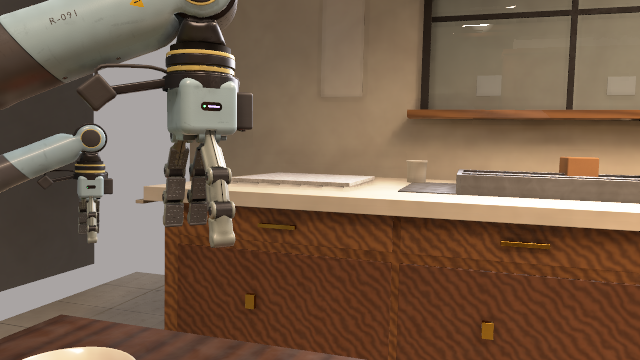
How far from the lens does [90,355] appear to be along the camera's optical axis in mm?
640

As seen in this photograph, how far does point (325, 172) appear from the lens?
348.2 cm

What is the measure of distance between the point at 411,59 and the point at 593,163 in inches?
53.69

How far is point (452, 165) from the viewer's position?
3.23 meters

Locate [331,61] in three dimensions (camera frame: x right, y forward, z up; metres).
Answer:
(0.080, 3.415, 0.828)

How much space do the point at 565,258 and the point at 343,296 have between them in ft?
2.66

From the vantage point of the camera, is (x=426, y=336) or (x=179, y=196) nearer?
(x=179, y=196)

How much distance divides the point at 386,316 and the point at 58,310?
7.733 feet

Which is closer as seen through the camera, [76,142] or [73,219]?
[76,142]

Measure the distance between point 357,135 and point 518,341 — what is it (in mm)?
1933

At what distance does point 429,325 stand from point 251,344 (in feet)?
3.92

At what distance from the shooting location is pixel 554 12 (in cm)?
299.6

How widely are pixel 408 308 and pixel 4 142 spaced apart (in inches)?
124.83

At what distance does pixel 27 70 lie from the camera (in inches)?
16.06

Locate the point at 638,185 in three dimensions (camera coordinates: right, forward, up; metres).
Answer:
(1.195, 1.833, -0.021)

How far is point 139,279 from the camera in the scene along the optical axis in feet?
12.90

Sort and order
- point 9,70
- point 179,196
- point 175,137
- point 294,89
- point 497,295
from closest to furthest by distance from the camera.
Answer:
point 9,70 → point 175,137 → point 179,196 → point 497,295 → point 294,89

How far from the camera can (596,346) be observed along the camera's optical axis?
167.0cm

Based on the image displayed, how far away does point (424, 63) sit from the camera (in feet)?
10.52

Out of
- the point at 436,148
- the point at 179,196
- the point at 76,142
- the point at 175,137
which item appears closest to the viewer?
the point at 175,137

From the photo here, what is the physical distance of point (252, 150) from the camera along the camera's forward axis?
3.63m

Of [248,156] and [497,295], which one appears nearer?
[497,295]

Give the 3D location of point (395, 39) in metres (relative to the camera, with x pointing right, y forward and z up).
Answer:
(0.508, 3.290, 0.946)
